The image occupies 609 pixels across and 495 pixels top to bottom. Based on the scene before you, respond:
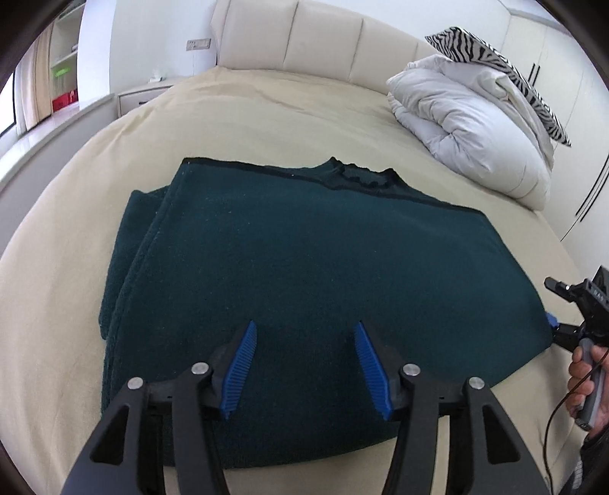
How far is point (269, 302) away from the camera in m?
0.130

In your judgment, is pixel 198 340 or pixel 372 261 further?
pixel 372 261

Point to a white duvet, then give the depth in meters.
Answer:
[472,126], 0.371 meters

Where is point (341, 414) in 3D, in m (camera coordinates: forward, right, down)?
(0.098, 0.018, 0.076)

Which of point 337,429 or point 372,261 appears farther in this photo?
point 372,261

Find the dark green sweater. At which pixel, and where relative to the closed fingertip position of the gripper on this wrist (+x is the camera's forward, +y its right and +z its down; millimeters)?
[304, 266], offset (21, 0, -32)

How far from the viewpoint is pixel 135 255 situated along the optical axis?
12.7 centimetres

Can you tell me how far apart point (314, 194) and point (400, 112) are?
0.800 meters

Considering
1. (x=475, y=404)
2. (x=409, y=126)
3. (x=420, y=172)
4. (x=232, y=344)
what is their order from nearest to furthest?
(x=475, y=404) → (x=232, y=344) → (x=420, y=172) → (x=409, y=126)

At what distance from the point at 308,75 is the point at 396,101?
0.707m

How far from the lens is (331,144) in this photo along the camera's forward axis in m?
0.350

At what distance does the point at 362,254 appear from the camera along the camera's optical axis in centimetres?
17.1

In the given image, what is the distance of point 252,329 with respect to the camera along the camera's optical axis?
10.7 centimetres

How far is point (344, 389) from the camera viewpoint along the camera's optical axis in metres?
0.106

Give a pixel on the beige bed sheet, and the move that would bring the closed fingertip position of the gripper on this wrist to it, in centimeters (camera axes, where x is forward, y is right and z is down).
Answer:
(266, 114), offset (26.3, -7.7, -33.2)

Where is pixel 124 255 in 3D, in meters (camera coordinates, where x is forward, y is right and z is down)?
(0.125, -0.123, -0.005)

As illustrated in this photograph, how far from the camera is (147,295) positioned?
0.112 m

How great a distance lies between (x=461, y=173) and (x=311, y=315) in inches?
22.72

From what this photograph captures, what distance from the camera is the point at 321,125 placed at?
0.412m

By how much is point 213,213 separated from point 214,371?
127mm

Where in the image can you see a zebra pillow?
[506, 61]
